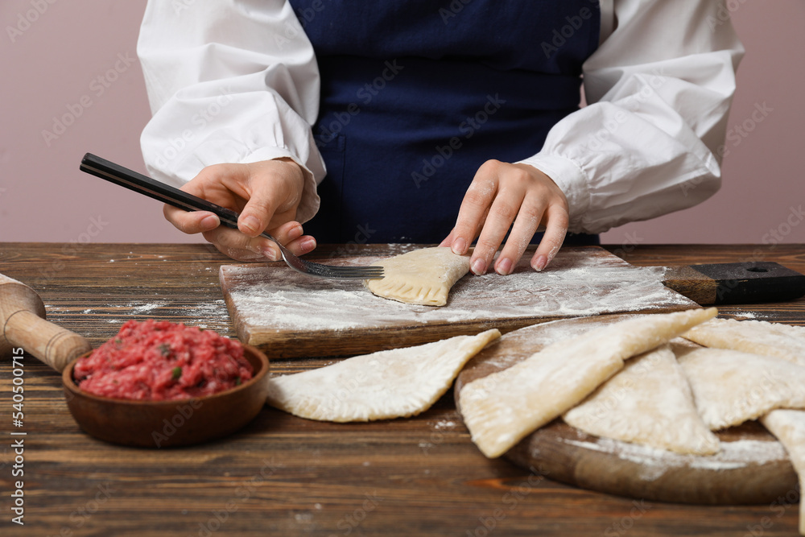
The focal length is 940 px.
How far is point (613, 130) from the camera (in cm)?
80.5
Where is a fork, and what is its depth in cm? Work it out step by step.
Location: (220, 211)
Opposite edges: (83, 160), (382, 276)
Span in the image = √((382 - 83)² + (276 - 160)²) = 321 px
Real span ≈ 21.3 cm
Depth = focal length · real span / span in the image = 940 · 21.3 / 321 = 62.4 cm
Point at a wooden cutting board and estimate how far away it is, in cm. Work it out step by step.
Location: (468, 307)
Opposite edges: (229, 314), (690, 301)
Span in the image = √((690 - 229)² + (314 - 301)²) = 461 px
Real span ≈ 31.0 cm
Depth = focal length · real span / span in the image = 940 · 31.0 / 461 = 63.2 cm
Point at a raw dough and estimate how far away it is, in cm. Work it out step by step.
Location: (561, 377)
Opposite edges: (467, 426), (713, 307)
Span in the image = √((713 - 467)² + (426 - 307)²) = 273 px
Real span ≈ 13.8 cm
Depth = focal length · real span / span in the image = 940 · 13.8 / 273 = 47.5 cm
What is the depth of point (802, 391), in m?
0.460
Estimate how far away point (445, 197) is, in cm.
85.6
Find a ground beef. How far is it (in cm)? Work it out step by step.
Location: (162, 362)
Opposite edges: (73, 369), (247, 361)
Span in the image = √((247 - 73)² + (369 - 361)²) = 174 px
Real span ≈ 8.6 cm
Depth = focal length · real span / span in the image = 940 · 8.6 / 174 = 46.5 cm
